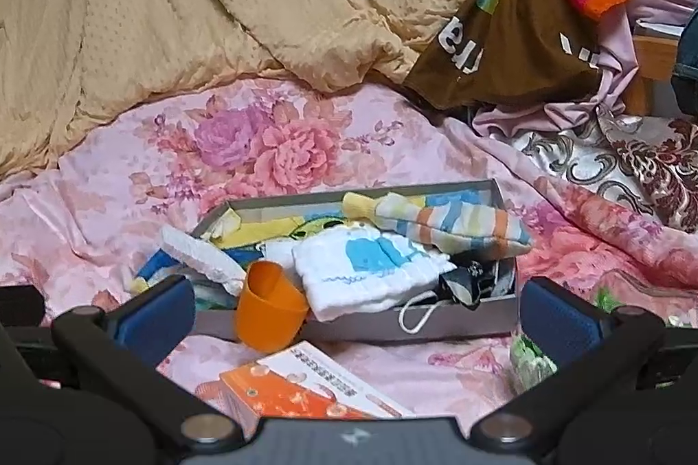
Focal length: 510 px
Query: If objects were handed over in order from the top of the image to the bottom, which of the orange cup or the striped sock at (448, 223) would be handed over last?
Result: the orange cup
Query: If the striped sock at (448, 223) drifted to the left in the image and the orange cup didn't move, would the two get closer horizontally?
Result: yes
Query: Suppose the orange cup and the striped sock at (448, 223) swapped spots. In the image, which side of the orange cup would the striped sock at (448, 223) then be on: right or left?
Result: left
